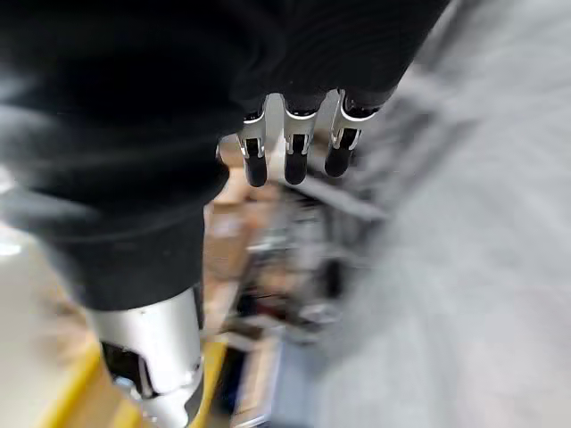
[request] How far is it from the surface at (395, 366) over to the surface at (181, 233)? Answer in a sentence.
[reply] It comes to 102.4 centimetres.
[request] Is the surface at (163, 394) nearer the camera than the surface at (179, 220), or is it the reverse? Answer in a sentence.
[reply] The surface at (179, 220) is nearer.
[request] How far from the surface at (179, 220) is the surface at (399, 63)? Answer in a sentence.
[reply] It's about 7.0 centimetres.
[request] Which of the surface at (107, 327) and the surface at (395, 366) is at the greater distance from the camera? Tell me briefly.
[reply] The surface at (395, 366).
